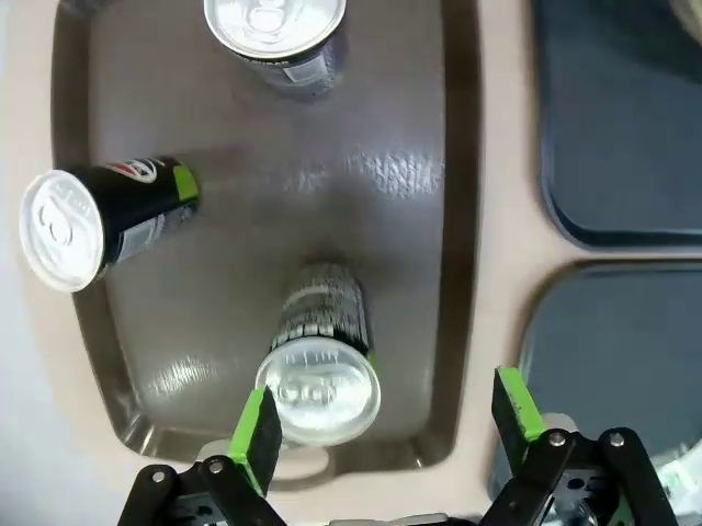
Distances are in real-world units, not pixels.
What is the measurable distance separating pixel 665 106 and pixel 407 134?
226mm

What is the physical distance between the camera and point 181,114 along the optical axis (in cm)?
23.4

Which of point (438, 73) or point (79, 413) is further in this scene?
point (79, 413)

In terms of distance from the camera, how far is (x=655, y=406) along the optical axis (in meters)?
0.32

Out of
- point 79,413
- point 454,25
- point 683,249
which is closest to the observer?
point 454,25

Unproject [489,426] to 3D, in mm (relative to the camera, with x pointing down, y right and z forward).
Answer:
(138, 121, 313)

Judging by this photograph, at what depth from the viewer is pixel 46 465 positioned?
13.70 inches

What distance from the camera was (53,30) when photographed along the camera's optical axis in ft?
0.68

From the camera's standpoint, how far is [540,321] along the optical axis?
0.28 meters

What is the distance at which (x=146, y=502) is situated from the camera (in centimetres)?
7.6

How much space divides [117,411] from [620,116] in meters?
0.47

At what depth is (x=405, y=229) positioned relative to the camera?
260 mm

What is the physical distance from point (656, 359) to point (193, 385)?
42.6cm

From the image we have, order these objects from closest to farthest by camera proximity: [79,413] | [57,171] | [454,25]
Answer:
1. [57,171]
2. [454,25]
3. [79,413]

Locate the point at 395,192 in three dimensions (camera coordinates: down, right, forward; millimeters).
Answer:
(-49, 29, 253)

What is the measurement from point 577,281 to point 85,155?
15.05 inches

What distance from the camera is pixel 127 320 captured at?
279 mm

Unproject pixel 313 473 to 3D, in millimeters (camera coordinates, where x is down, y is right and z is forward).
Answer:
(171, -31, 300)

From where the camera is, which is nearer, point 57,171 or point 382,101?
point 57,171

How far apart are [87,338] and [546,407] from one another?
0.39 meters

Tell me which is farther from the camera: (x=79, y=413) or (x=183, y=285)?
(x=79, y=413)

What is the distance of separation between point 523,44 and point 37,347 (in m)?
0.48

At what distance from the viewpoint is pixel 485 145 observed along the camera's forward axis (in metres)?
0.24
